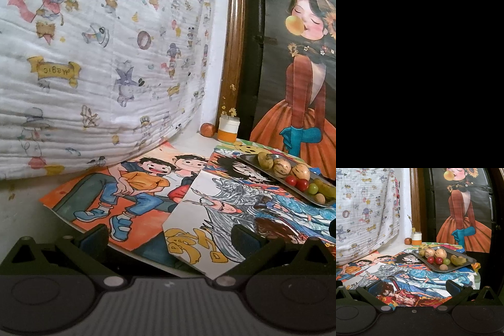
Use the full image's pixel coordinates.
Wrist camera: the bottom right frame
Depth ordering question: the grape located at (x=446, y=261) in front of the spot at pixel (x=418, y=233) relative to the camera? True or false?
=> True.
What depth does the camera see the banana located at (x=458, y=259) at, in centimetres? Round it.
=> 31 centimetres.
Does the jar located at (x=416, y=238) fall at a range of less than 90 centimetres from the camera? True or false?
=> True.
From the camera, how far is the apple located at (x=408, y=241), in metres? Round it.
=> 0.77 metres.
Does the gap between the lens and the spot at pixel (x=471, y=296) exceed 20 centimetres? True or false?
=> False.
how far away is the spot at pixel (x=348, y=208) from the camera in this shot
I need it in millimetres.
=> 293 millimetres.
